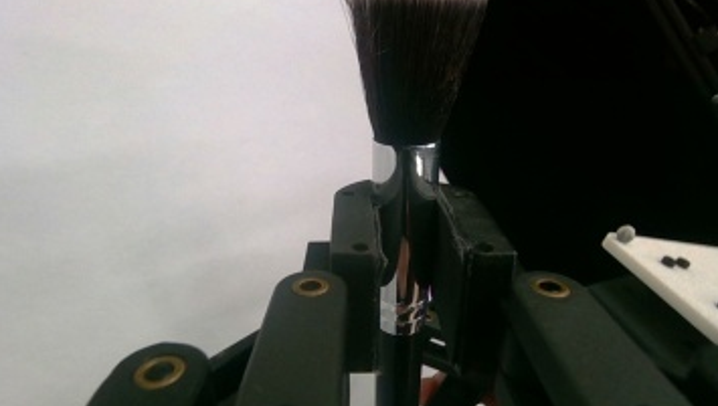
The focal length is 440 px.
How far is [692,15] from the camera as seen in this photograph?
2.763 feet

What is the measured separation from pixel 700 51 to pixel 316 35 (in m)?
0.81

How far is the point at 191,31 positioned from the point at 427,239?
0.818ft

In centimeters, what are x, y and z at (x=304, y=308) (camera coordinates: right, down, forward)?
(-0.9, 1.6, 6.8)

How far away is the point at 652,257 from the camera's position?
0.15 metres

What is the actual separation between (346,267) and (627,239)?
0.13 metres

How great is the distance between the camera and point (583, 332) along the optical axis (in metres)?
0.06

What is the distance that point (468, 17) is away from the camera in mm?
76

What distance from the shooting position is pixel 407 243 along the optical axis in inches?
3.75

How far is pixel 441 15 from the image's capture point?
75 millimetres

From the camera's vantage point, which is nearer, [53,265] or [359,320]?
[359,320]

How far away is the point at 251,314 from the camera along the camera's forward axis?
0.22m

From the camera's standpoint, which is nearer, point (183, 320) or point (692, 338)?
point (692, 338)

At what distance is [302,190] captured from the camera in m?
0.29

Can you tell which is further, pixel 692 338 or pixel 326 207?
pixel 326 207

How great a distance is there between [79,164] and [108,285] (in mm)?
54

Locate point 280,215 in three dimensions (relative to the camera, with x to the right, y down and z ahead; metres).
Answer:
(-0.048, 0.008, 0.268)
